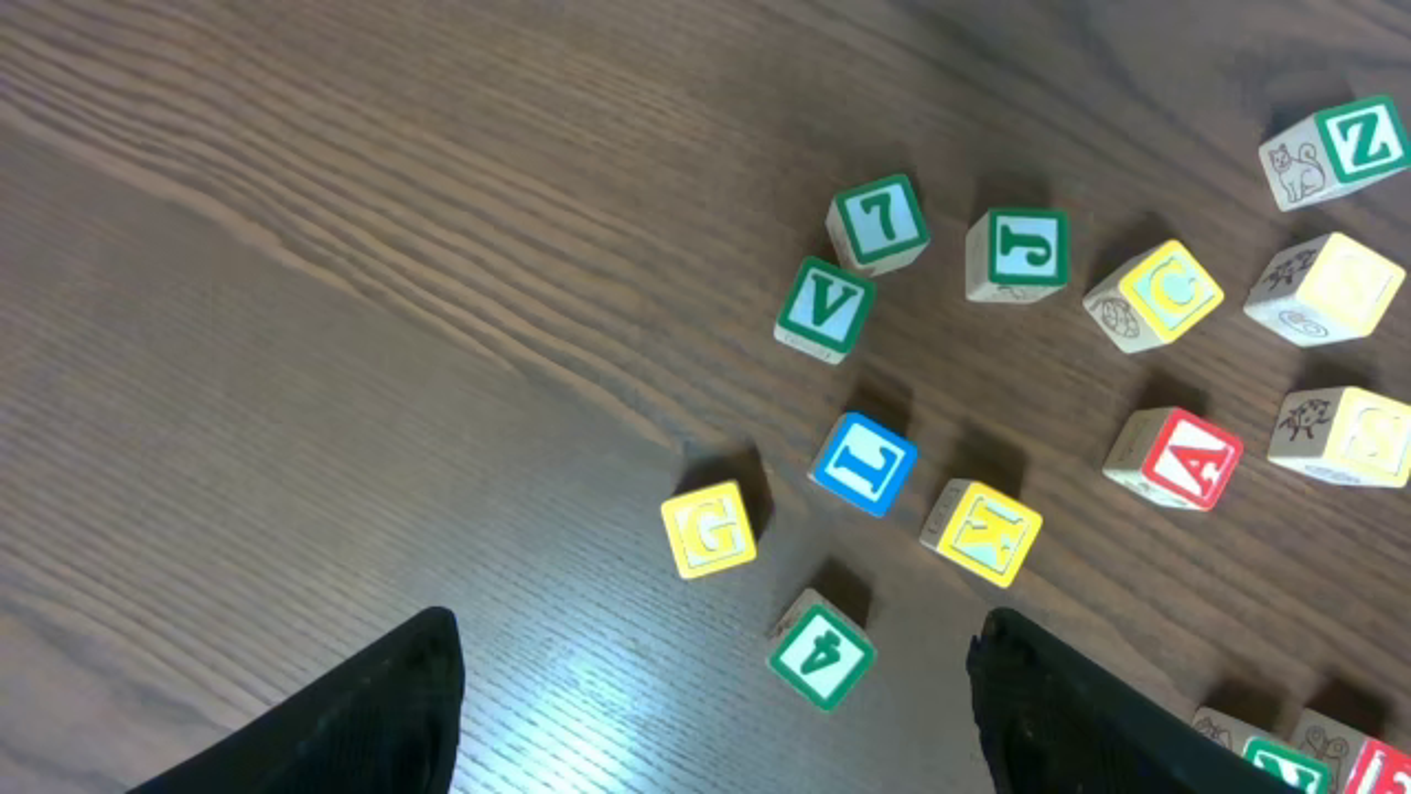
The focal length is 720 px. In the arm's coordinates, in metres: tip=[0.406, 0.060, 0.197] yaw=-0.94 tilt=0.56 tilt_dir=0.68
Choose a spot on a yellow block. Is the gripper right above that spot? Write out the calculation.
Yellow block: at (702, 514)
Spot straight below the gripper: (719, 537)
Offset right in the image ~ -0.006 m
Offset up in the image ~ 0.008 m
Image right, in the arm's axes = (cos(yaw), sin(yaw)) = (cos(-0.94), sin(-0.94)) = (0.590, -0.808)
Image up, in the arm's axes = (-sin(yaw), cos(yaw)) = (0.808, 0.590)
Move = offset right * image right + offset up * image up = -0.006 * (0.590, -0.808) + 0.008 * (0.808, 0.590) = (0.003, 0.010) m
Target = tip + move = (0.406, 0.060) + (0.003, 0.010) = (0.409, 0.070) m
Length of the move = sqrt(0.003**2 + 0.010**2) = 0.010 m
Lined up (within 0.02 m)? 0.010 < 0.02, so yes
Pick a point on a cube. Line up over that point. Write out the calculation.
Cube: at (1330, 283)
Spot straight below the gripper: (719, 537)
Offset right in the image ~ 0.227 m
Offset up in the image ~ 0.098 m
Image right, in the arm's axes = (cos(yaw), sin(yaw)) = (cos(-0.94), sin(-0.94)) = (0.590, -0.808)
Image up, in the arm's axes = (-sin(yaw), cos(yaw)) = (0.808, 0.590)
Move = offset right * image right + offset up * image up = 0.227 * (0.590, -0.808) + 0.098 * (0.808, 0.590) = (0.213, -0.126) m
Target = tip + move = (0.406, 0.060) + (0.213, -0.126) = (0.619, -0.066) m
Length of the move = sqrt(0.213**2 + (-0.126)**2) = 0.247 m
Lined up before moving (within 0.02 m)? 0.247 >= 0.02, so no
